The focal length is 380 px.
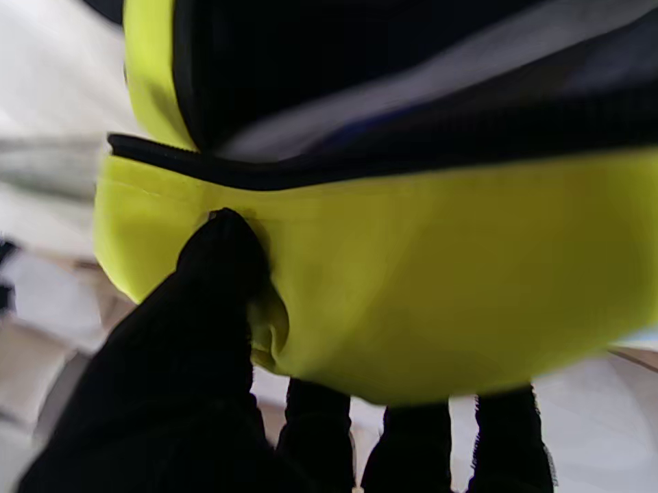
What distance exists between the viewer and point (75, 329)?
84.3 cm

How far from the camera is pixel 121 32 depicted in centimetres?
19.7

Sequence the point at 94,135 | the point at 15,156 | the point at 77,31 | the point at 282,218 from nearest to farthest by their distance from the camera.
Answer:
the point at 282,218, the point at 77,31, the point at 94,135, the point at 15,156

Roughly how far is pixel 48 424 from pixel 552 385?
0.950m

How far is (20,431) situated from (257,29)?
1.008 m

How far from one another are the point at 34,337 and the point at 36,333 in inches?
0.45

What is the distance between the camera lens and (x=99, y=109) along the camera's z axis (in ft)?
0.901

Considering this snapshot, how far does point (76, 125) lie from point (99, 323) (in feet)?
2.228

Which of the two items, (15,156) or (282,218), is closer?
(282,218)

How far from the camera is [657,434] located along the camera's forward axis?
449 millimetres

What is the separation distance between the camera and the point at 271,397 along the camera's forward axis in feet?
2.020

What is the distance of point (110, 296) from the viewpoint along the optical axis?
86.8cm

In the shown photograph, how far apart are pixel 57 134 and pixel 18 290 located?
32.07 inches

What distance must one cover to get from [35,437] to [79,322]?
0.246 meters

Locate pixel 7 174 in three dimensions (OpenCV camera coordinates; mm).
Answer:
(-408, -91, 467)

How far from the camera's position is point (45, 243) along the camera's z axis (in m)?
0.843

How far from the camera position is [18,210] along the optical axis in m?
0.627

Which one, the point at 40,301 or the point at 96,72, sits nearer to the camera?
the point at 96,72

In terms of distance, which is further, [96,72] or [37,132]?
[37,132]

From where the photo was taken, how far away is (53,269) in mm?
928

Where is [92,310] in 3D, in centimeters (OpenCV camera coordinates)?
(-54.9, 14.9, 85.9)

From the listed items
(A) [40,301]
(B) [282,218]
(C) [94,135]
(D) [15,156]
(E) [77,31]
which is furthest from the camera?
(A) [40,301]

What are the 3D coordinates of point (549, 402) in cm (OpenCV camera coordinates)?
(28.7, 20.3, 48.3)
